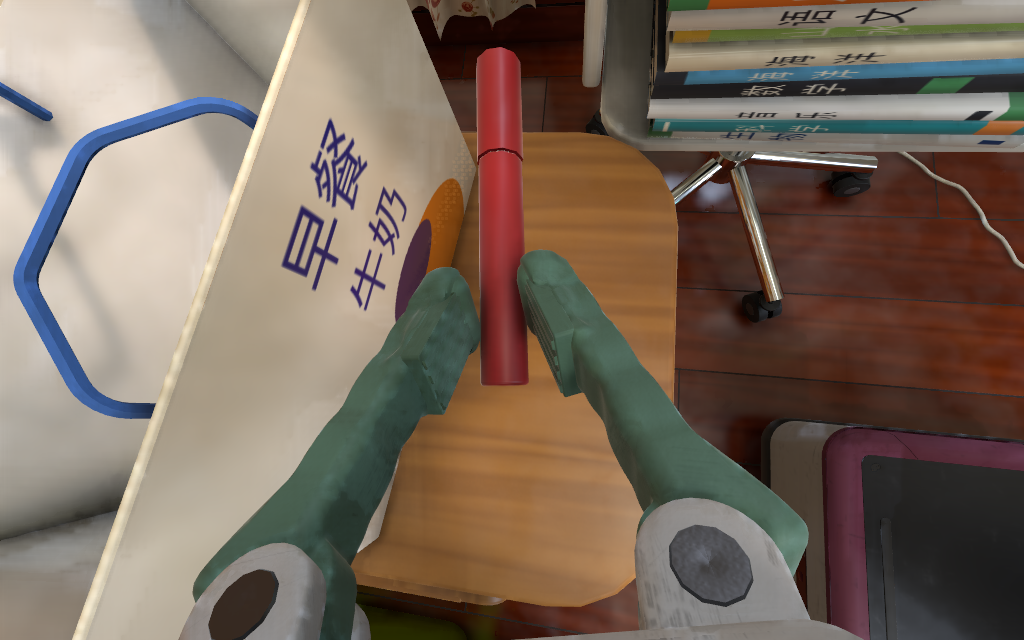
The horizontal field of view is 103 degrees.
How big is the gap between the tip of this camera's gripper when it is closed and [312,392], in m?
0.11

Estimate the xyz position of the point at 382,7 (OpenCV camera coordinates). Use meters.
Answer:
(-0.057, -0.137, 0.178)

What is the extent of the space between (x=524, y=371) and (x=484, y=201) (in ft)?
0.19

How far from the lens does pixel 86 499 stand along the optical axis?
0.23 meters

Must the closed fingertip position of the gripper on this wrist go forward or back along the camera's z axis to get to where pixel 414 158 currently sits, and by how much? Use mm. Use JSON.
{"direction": "forward", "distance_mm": 98}

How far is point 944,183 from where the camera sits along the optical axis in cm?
72.8

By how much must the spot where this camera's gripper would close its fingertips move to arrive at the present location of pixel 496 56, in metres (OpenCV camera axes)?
(-0.001, -0.087, 0.011)

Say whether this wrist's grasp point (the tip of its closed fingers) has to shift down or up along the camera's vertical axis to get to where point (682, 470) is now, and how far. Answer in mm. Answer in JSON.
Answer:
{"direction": "down", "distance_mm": 31}

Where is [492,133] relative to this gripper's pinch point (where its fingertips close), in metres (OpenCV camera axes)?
(-0.002, -0.057, 0.005)

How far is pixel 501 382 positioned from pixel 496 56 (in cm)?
11.6

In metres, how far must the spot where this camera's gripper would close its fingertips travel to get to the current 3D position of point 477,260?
0.20

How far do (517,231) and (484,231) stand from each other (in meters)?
0.01

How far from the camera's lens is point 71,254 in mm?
200

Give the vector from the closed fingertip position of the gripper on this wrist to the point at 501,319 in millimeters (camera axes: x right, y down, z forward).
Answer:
(1, 7, -7)

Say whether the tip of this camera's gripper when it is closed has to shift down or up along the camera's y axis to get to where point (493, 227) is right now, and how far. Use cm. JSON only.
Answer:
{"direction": "up", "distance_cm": 2.3}

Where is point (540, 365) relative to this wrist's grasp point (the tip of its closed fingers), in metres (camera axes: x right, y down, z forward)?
(0.026, 0.041, 0.169)

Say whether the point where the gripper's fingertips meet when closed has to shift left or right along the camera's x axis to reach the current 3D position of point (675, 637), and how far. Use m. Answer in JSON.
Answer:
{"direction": "right", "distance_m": 0.020}

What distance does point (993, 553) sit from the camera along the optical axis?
0.43 meters

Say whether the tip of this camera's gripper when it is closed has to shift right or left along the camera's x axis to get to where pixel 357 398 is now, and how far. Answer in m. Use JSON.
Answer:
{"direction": "left", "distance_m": 0.032}

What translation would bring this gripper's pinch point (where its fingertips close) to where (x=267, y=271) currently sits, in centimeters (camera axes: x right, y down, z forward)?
(-8.3, -1.0, 1.1)
